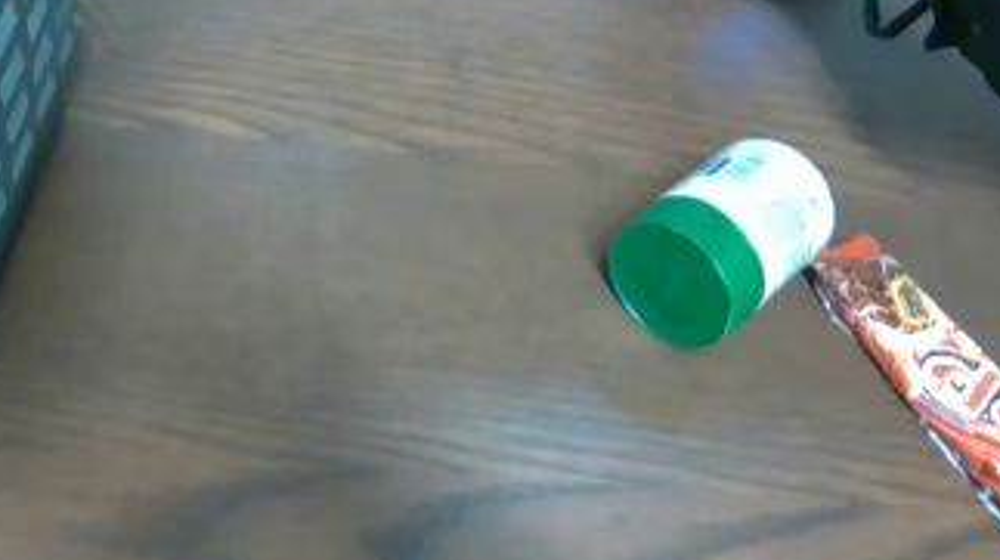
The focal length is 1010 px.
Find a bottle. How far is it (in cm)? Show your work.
Position in the image: (735, 230)
Edge pixels: (638, 317), (809, 163)
Size in pixels = √((809 - 638)² + (317 - 163)²) = 230 px
Actual size ≈ 10.0 cm
Depth = focal length · actual size / size in pixels = 1010 · 10.0 / 230 = 43.9 cm
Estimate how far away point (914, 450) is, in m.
0.45
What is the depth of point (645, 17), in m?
0.59
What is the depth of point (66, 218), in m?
0.48
